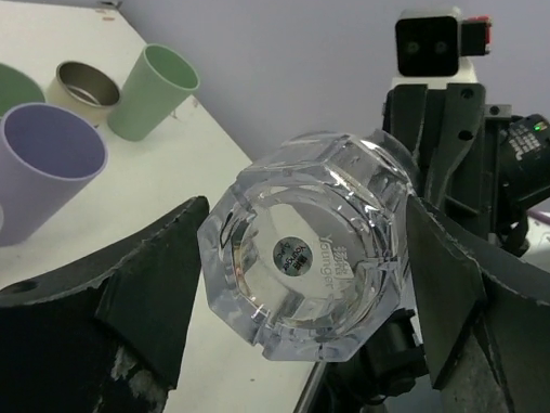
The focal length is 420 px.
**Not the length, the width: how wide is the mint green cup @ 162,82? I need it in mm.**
That'd be about 72 millimeters.

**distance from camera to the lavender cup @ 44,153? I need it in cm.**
40.7 centimeters or so.

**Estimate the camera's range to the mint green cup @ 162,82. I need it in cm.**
Estimated at 55.2 centimeters.

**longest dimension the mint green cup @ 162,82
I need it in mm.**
143 millimeters or so.

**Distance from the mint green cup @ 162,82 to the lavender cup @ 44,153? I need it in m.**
roughly 0.182 meters

